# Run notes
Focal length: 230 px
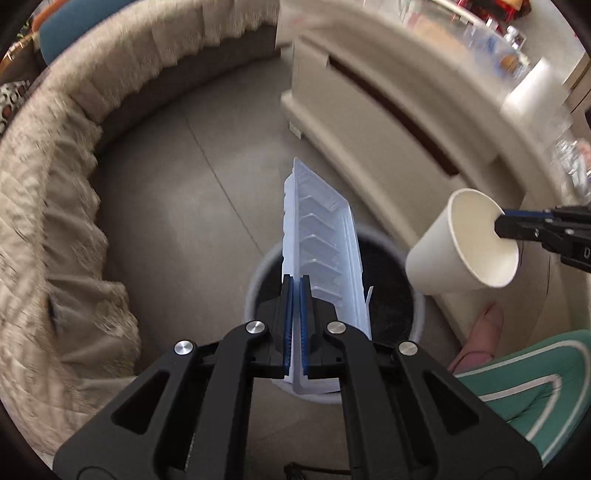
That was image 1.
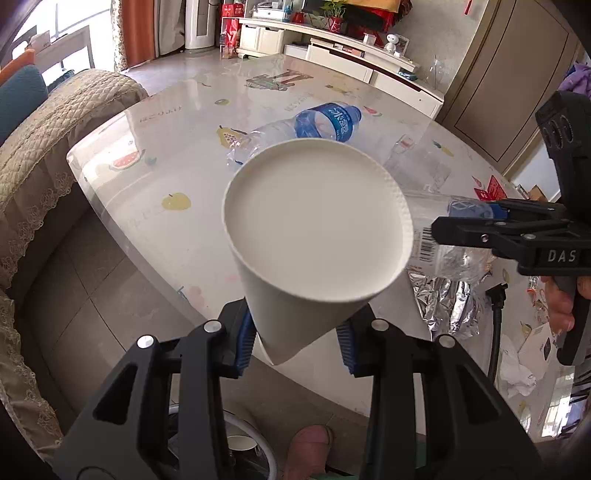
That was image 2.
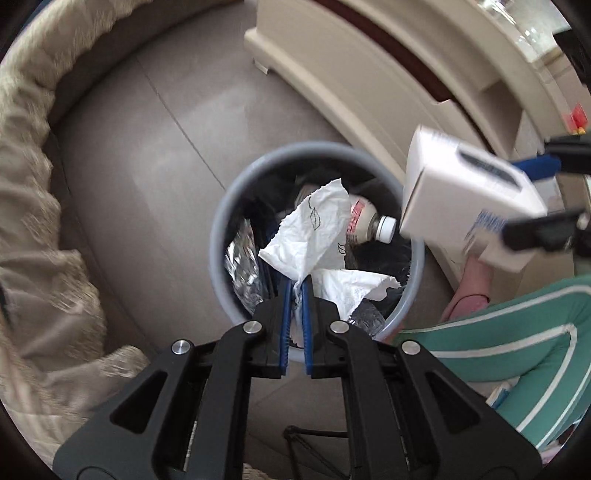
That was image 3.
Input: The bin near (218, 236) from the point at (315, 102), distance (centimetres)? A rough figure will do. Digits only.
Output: 38
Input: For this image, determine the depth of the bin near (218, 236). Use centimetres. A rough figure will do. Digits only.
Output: 21
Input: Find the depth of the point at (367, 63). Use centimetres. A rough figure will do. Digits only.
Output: 29
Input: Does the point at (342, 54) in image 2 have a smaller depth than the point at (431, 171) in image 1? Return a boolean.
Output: false
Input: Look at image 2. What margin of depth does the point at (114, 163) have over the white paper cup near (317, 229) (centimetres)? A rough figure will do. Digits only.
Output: 17
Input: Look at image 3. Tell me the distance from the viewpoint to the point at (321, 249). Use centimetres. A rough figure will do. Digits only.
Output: 12
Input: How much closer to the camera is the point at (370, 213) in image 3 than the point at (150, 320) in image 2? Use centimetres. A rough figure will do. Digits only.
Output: 24
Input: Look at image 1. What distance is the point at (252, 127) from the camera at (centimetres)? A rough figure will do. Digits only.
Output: 65
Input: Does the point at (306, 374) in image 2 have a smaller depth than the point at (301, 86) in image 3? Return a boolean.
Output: true
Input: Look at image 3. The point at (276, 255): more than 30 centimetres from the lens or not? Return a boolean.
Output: false
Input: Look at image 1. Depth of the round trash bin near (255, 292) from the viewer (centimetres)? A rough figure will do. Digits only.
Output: 26
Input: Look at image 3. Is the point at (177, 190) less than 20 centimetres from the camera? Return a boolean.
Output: false
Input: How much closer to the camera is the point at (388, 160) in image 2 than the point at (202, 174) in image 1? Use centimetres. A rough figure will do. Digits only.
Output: 26
